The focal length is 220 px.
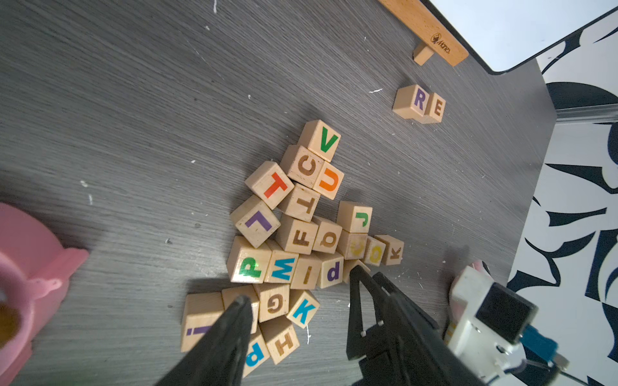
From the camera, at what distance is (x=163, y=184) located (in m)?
0.172

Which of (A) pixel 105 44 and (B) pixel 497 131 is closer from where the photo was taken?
(A) pixel 105 44

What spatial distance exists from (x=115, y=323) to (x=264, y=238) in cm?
12.8

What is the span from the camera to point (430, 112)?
28.7cm

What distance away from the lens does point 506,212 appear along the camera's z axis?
55.0 centimetres

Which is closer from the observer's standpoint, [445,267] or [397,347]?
[397,347]

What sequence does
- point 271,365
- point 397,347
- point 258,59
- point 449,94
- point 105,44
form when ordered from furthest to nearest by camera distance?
point 449,94 → point 271,365 → point 258,59 → point 105,44 → point 397,347

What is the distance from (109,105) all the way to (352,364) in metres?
0.399

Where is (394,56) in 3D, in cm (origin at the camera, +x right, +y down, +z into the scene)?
(10.8, -15.9, 28.0)

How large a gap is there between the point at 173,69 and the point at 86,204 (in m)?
0.110

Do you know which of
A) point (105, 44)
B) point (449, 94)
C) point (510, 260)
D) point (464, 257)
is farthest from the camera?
point (510, 260)

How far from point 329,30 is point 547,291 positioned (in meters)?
0.866

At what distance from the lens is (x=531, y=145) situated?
0.578 meters

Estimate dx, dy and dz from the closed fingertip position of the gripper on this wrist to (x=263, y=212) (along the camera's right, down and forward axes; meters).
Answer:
(-0.042, -0.030, 0.091)

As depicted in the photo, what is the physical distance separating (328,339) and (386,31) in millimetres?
379

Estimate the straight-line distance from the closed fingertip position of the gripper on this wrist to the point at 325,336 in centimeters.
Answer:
23.2

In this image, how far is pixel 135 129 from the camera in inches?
6.24

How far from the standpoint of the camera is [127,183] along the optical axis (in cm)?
16.0

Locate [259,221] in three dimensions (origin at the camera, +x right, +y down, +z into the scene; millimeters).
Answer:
(-45, 28, 186)

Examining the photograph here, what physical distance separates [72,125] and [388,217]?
330mm

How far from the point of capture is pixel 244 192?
20.5 cm

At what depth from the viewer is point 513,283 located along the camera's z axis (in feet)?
2.185

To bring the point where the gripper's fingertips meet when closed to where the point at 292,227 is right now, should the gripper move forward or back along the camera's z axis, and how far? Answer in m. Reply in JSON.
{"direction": "forward", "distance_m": 0.107}

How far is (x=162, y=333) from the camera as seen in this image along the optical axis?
0.186m

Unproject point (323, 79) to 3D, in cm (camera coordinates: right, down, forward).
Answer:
(1.2, -10.8, 23.1)

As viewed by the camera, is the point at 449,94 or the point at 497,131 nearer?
the point at 449,94

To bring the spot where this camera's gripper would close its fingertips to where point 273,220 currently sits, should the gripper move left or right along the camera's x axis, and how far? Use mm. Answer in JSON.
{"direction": "left", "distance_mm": 34}
